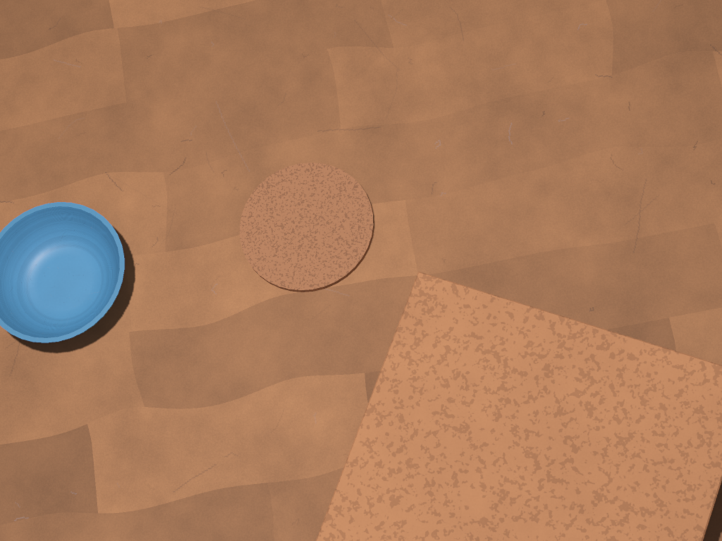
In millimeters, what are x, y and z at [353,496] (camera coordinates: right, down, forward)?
(-4, 128, 879)

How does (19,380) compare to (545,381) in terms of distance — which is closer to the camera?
(545,381)

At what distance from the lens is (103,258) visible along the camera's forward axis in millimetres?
981

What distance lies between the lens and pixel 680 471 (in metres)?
0.854

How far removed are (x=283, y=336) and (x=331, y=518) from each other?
12.9 cm

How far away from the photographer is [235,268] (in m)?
0.971

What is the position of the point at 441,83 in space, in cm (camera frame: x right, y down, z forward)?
(5.1, -12.0, 99.0)

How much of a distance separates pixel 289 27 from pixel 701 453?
1.277ft

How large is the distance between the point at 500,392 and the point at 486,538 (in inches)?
3.30

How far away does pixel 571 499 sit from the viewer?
85.8 cm

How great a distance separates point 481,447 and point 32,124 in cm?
38.0

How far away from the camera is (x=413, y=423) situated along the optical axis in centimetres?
88.7

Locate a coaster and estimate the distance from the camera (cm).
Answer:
(307, 227), 96.8 cm

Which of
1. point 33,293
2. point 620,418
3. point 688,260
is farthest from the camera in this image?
point 33,293

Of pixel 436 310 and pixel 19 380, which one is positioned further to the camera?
pixel 19 380

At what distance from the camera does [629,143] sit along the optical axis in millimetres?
955

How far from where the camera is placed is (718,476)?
849 mm

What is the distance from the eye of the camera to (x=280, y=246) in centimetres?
96.7
